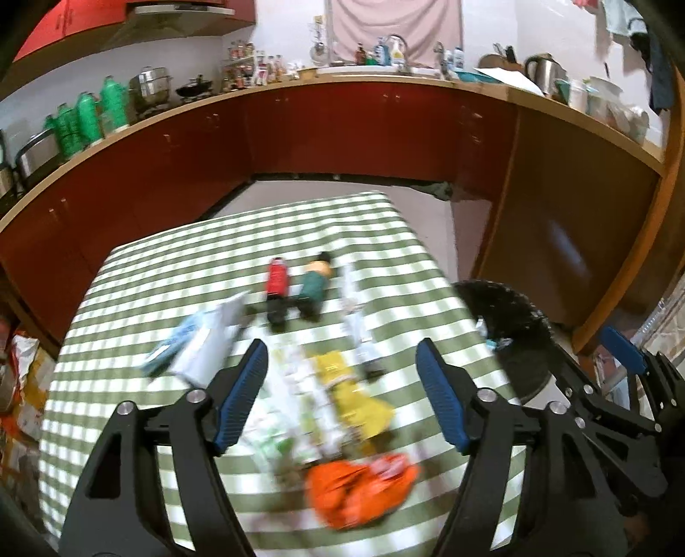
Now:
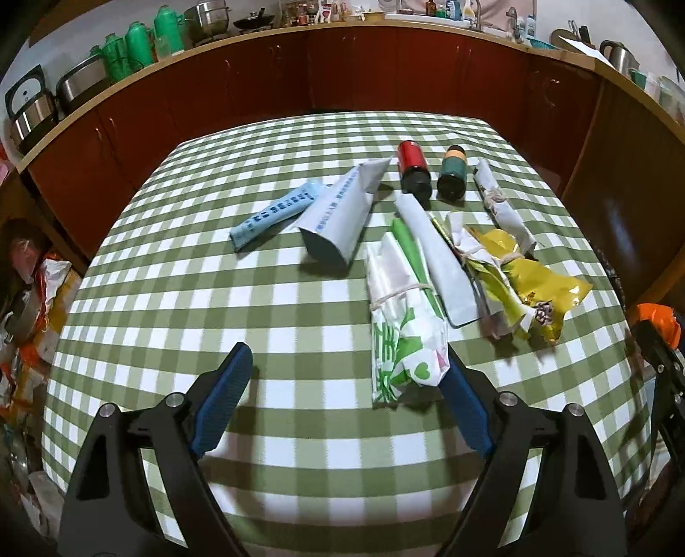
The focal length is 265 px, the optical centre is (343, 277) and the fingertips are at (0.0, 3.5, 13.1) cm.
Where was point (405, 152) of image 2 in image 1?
[271, 274]
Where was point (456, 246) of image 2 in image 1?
[286, 376]
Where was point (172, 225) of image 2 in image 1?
[108, 344]
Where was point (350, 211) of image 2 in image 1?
[209, 352]
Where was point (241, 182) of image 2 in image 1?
[154, 306]
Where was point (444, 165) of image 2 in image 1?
[305, 280]
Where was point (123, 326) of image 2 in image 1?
[85, 427]
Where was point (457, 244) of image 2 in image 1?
[288, 374]
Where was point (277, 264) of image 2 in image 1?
[172, 389]
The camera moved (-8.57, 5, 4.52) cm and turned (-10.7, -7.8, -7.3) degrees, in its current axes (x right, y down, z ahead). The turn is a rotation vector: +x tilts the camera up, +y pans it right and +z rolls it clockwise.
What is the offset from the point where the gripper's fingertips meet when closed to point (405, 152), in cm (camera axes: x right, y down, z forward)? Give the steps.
Same point in image 1: (271, 274)
Lens distortion: too large to triangulate
Depth ≈ 20.0 cm
Right of the camera ≈ 5.2 cm
Down from the camera ≈ -10.4 cm
Offset = (right, down, depth) − fingertips = (5.2, -10.4, 20.0) − (0.0, 3.5, 13.1) = (5.2, -13.9, 6.9) cm
Is that point where the fingertips would close? no
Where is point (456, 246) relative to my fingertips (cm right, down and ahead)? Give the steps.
Same point in image 1: (286, 376)
Lens distortion: too large to triangulate
Depth ≈ 14.5 cm
Right of the camera ≈ 6.7 cm
Down from the camera ≈ -1.8 cm
Offset = (right, down, depth) − fingertips = (6.7, -1.8, 14.5) − (0.0, 3.5, 13.1) = (6.7, -5.3, 1.4) cm
Is that point where the fingertips would close? no
